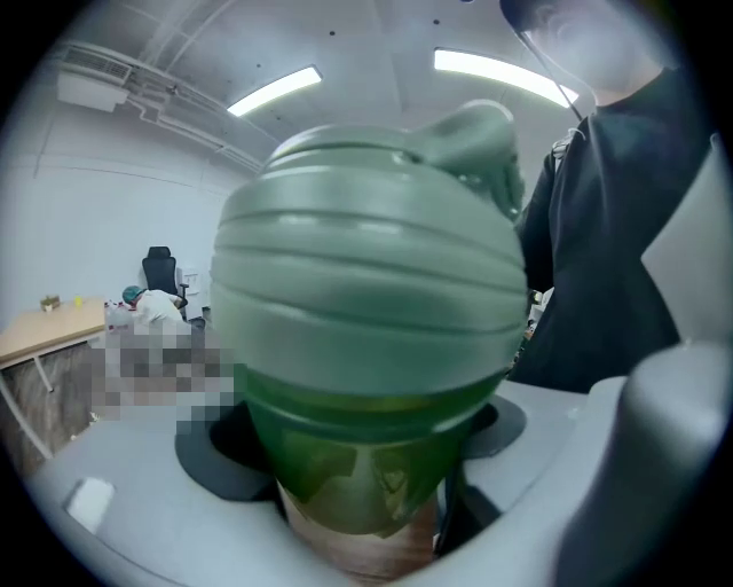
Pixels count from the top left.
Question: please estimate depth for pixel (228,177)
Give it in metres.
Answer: 2.43 metres

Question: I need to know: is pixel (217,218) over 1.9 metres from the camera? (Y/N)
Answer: Y

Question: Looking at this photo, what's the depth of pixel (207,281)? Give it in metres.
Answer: 2.56 metres

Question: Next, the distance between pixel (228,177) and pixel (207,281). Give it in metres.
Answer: 2.02 metres

